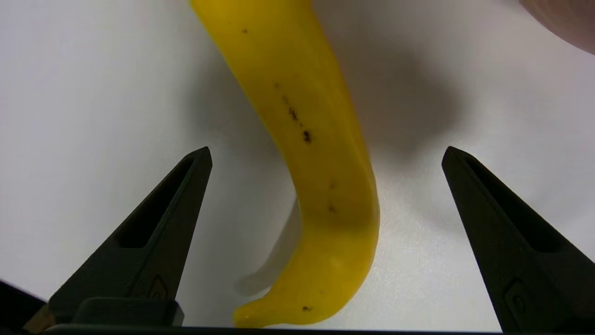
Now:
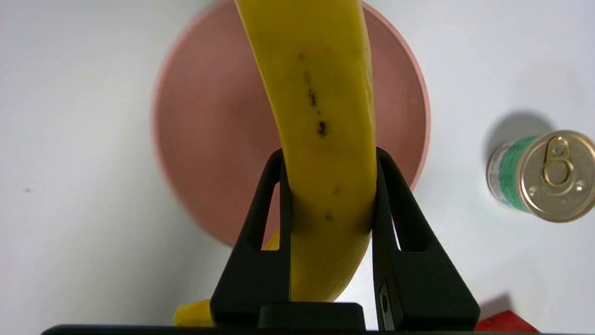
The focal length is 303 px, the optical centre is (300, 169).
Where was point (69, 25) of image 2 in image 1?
out of view
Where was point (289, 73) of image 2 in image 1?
moved
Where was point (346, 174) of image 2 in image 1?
moved
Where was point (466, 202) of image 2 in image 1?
out of view
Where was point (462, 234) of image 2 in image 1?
out of view
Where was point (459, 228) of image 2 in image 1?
out of view
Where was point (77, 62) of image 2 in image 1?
out of view
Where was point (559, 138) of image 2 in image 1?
out of view
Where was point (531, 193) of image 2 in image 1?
out of view
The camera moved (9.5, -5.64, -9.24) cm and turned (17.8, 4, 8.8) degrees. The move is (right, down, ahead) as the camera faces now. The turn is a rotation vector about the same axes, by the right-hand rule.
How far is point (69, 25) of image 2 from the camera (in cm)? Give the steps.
Same point in image 1: out of view, so can't triangulate
Estimated depth ≈ 22.1 cm
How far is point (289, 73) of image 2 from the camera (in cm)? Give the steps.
Same point in image 1: it moved, so can't triangulate
Estimated depth ≈ 8.1 cm
